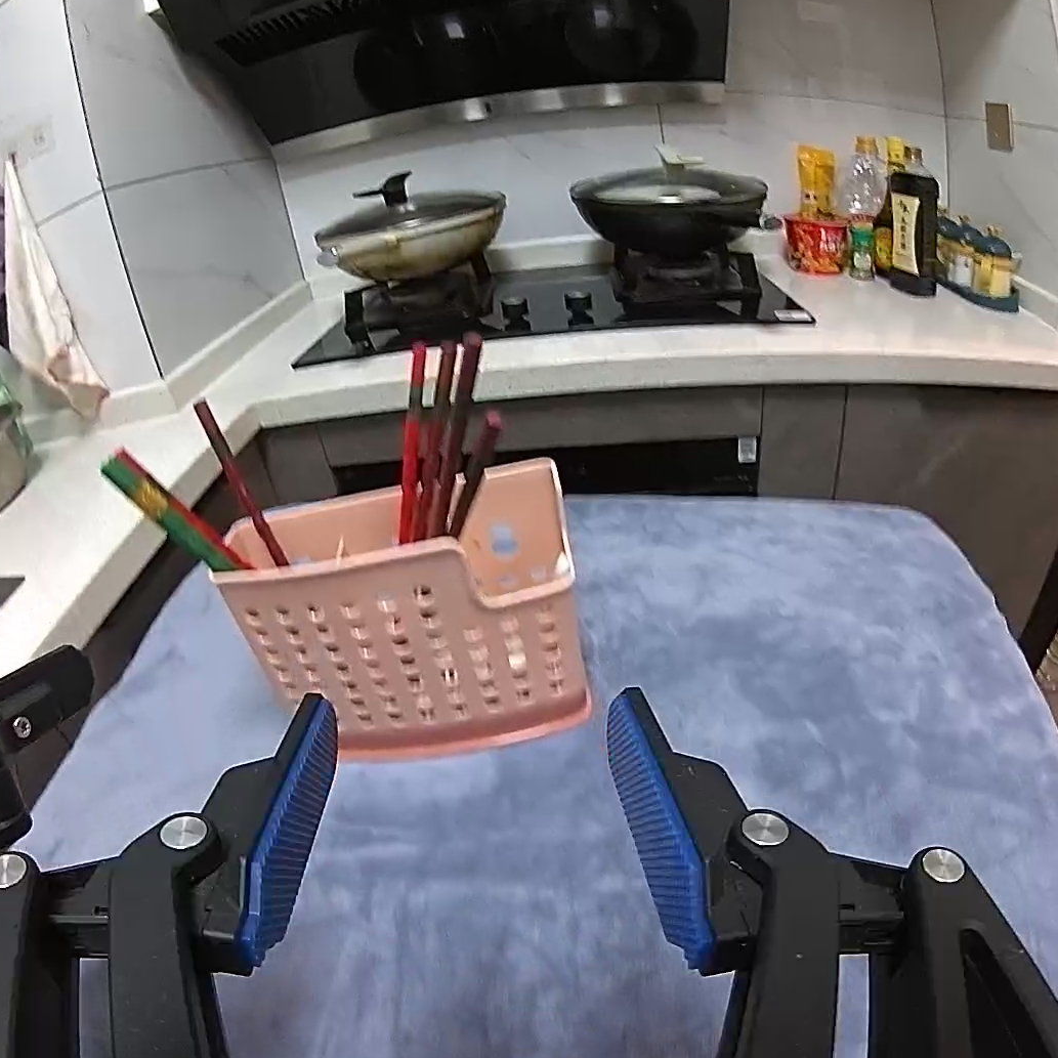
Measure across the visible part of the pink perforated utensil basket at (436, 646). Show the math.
Real size ≈ 17.8 cm
Opposite edges: (255, 653), (574, 591)
Size in pixels = √((574 - 255)² + (653 - 591)²) = 325 px
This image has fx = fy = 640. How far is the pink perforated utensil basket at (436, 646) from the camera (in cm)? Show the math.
Distance from the camera = focal length · real size / size in pixels = 640 · 17.8 / 325 = 35.1 cm
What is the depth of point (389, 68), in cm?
88.9
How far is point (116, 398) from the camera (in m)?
0.841
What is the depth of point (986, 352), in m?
0.627
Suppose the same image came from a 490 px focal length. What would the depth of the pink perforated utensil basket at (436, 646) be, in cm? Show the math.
Distance from the camera = focal length · real size / size in pixels = 490 · 17.8 / 325 = 26.8 cm
